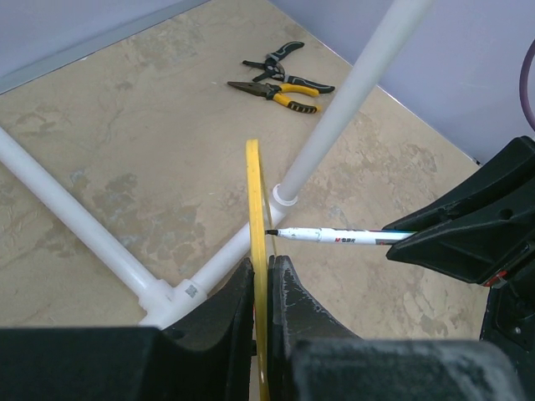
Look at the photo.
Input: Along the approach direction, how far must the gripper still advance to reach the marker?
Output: 6.0 centimetres
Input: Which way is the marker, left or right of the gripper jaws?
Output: right
